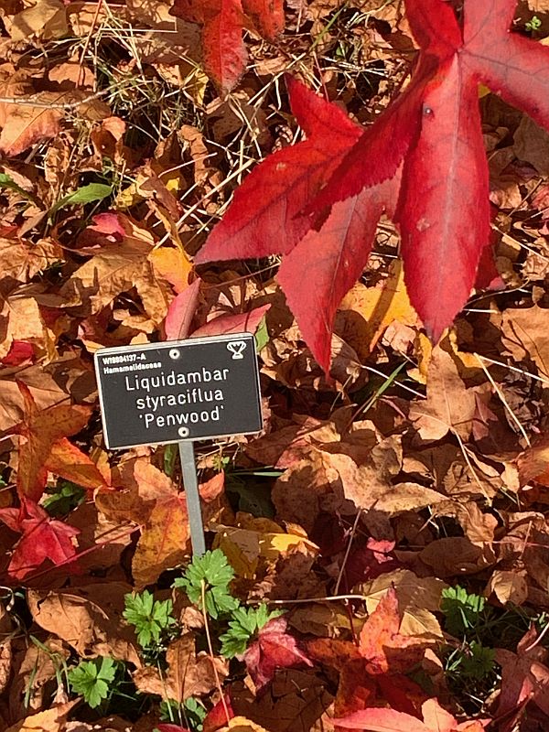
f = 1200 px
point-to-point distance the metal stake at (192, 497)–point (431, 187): 24.2 centimeters
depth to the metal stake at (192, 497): 70.2 centimeters
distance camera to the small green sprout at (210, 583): 70.2 centimeters
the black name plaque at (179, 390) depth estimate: 69.4 centimeters
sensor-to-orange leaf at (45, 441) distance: 74.7 centimeters
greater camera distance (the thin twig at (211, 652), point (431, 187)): the thin twig at (211, 652)
